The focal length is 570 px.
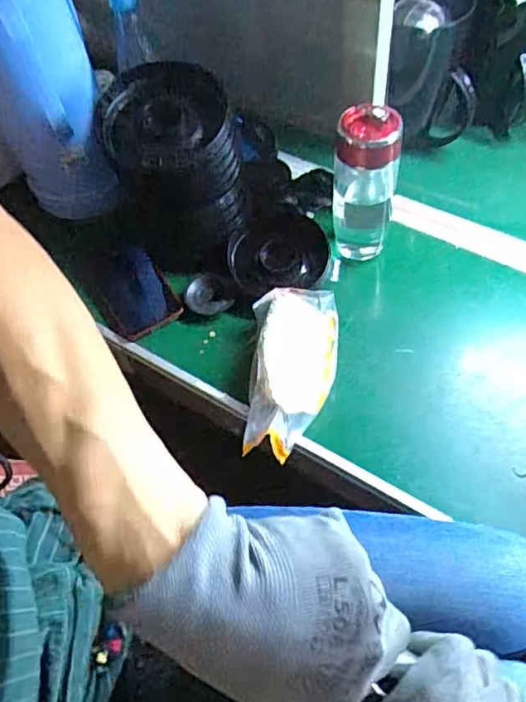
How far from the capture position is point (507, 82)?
0.810 meters

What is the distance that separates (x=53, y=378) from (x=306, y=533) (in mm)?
130

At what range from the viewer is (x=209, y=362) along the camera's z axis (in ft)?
2.189

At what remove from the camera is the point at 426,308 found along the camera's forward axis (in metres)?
0.671

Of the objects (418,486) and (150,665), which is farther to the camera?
(418,486)

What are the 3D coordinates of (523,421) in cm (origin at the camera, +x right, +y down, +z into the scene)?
(27.2, 7.3, 57.9)

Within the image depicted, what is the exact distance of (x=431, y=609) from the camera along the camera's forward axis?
0.398 metres

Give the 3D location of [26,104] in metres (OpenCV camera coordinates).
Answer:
(-0.274, -0.286, 0.690)

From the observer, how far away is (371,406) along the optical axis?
61.7 cm

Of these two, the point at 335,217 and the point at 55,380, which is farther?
the point at 335,217

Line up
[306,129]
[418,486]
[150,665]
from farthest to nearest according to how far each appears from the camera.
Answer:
1. [306,129]
2. [418,486]
3. [150,665]

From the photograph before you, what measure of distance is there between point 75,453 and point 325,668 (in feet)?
0.452

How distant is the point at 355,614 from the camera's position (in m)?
0.233

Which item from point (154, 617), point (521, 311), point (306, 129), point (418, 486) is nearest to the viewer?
point (154, 617)

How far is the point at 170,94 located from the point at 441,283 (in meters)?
0.394

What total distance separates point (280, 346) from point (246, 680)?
385 mm

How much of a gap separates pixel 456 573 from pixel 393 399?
0.237m

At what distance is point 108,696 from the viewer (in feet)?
1.249

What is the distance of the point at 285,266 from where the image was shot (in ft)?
2.317

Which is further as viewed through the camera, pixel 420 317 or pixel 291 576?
pixel 420 317

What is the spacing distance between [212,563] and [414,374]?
448 millimetres

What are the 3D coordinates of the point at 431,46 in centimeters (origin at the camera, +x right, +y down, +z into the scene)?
(21.8, -39.3, 74.7)

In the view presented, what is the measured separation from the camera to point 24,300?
0.867 feet
